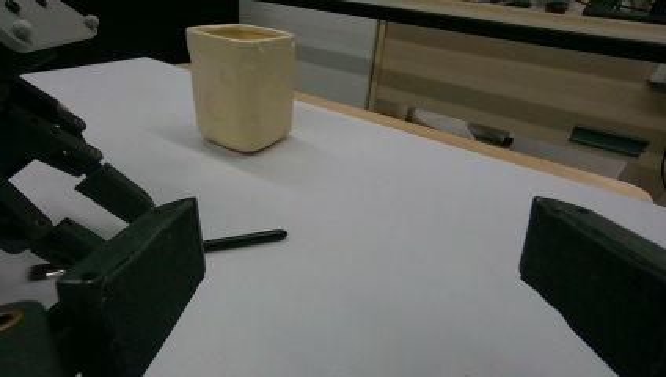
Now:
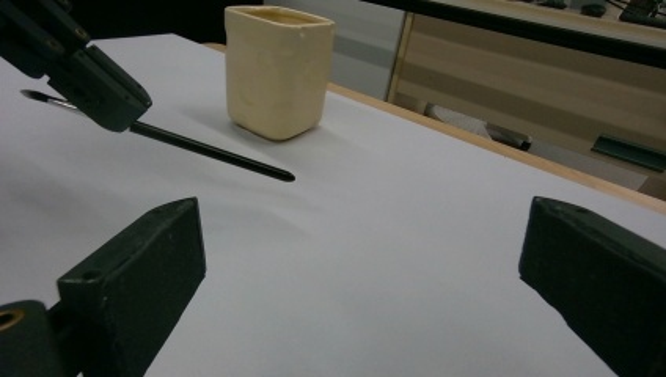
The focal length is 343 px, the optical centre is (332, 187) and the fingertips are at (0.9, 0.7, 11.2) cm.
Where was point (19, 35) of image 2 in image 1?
out of view
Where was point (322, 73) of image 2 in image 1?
[287, 84]
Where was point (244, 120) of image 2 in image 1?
[214, 135]
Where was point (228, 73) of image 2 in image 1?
[195, 91]
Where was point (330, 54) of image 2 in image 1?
[297, 66]
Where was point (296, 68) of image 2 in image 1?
[259, 82]
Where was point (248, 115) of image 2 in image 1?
[218, 130]
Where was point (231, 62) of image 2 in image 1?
[197, 80]
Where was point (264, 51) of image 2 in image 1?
[226, 67]
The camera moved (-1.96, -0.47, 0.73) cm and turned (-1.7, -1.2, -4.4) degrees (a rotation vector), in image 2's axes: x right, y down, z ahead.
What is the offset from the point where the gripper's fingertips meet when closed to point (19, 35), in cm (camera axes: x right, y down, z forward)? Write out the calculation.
Match in image 1: out of view, so can't triangulate
Estimated depth ~ 15.2 cm
Right of the camera = (x - centre x) * depth / focal length = (19 - 332) * 15.2 / 343 = -13.9 cm
Down from the camera = (y - centre y) * depth / focal length = (35 - 187) * 15.2 / 343 = -6.7 cm
Offset = (right, down, depth) - fingertips = (-13.9, -6.7, 15.2) - (0.9, 0.7, 11.2) = (-14.8, -7.4, 4.0) cm
Between the fingers? no
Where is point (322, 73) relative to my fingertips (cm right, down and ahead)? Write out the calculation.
Match in image 1: (287, 84)
Lens distortion: small
With the camera's turn undone = (287, 84) rotated by (1.7, 1.2, 4.4) degrees = (302, 70)
Parallax in x = 302 - 322 = -20 px
Pixels from centre = 302 - 332 = -30 px
Depth = (focal length * move right - pixels from centre * move ahead) / parallax = (343 * (-1.96) - (-30) * 0.73) / (-20) = (-672.28 - (-21.9)) / (-20) = -650.38 / (-20) = 32.5 cm
Right of the camera ~ -0.9 cm
Down from the camera ~ -11.0 cm
Offset = (right, down, depth) - fingertips = (-0.9, -11.0, 32.5) - (0.9, 0.7, 11.2) = (-1.8, -11.7, 21.3) cm
Between the fingers? no
